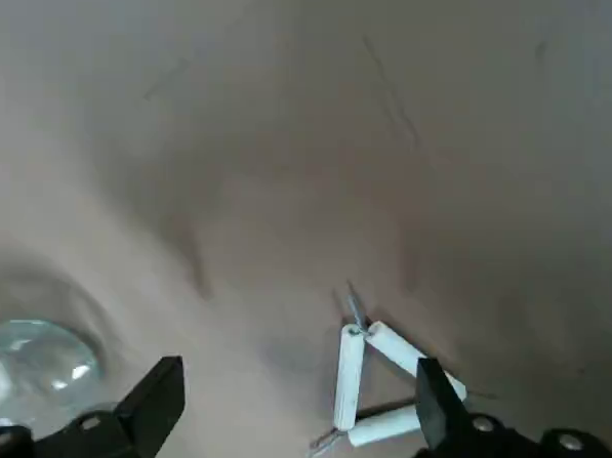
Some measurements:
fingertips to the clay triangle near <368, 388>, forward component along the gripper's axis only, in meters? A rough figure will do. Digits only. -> 0.04
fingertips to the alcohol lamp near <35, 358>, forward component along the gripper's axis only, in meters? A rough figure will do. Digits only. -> 0.03
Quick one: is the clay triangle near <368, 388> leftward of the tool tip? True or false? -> false
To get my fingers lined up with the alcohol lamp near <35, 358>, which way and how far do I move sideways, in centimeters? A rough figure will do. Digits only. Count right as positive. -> -13
